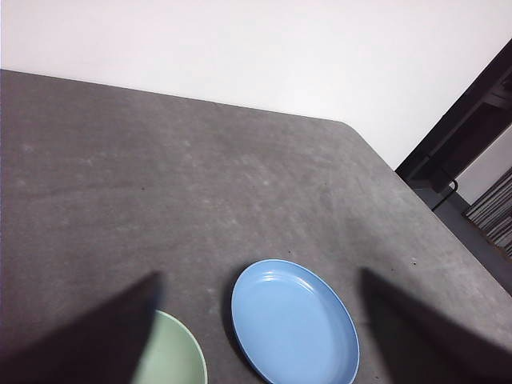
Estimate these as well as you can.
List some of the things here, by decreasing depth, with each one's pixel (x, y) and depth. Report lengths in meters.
blue plate: [292, 327], 0.515 m
light green plate: [172, 354], 0.384 m

